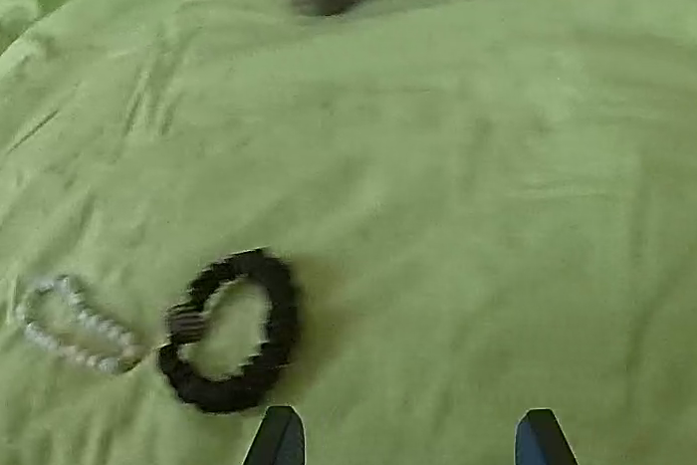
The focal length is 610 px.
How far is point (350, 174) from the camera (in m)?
0.22
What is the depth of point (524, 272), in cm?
17.4
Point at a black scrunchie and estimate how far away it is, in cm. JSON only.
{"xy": [232, 393], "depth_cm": 17.8}
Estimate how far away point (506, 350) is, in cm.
16.2
